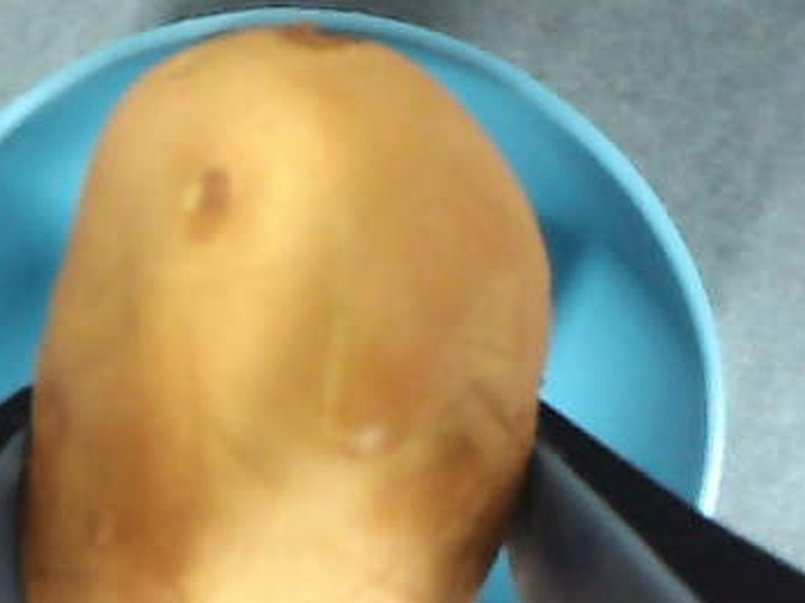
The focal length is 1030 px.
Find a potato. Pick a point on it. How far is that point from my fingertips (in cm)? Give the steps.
Where the fingertips would meet: pixel (281, 411), depth: about 13.4 cm
Potato: pixel (297, 335), depth: about 9.1 cm
Ahead = object depth - fingertip depth = 9.1 - 13.4 = -4.3 cm
Right of the fingertips: about 0.1 cm
Down from the fingertips: about -1.5 cm
Distance = sqrt(ahead^2 + right^2 + down^2) = sqrt((-4.3)^2 + 0.1^2 + (-1.5)^2) = 4.6 cm
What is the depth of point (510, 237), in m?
0.10
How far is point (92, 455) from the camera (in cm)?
9.8
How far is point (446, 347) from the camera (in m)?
0.10
